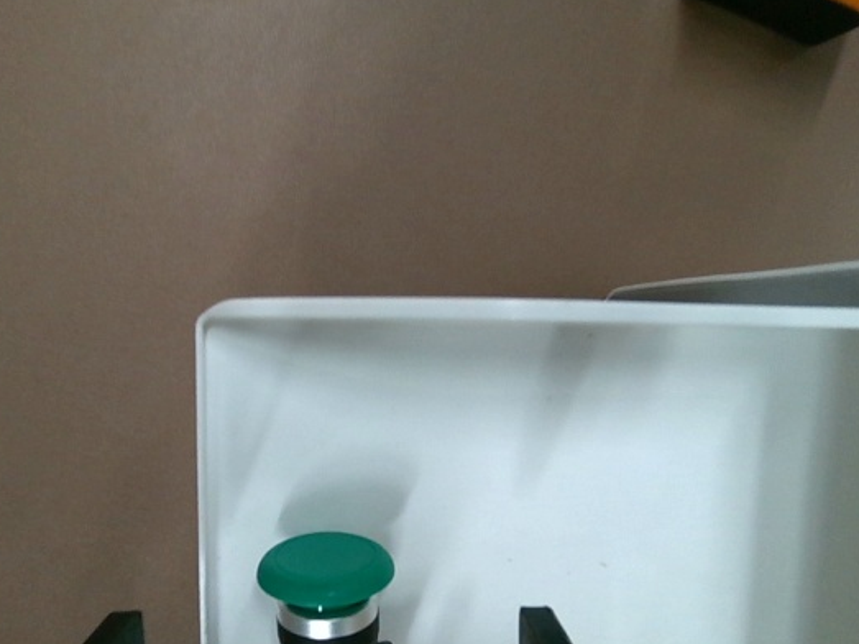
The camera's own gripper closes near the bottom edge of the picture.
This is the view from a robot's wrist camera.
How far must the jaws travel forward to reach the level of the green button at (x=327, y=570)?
0.011 m
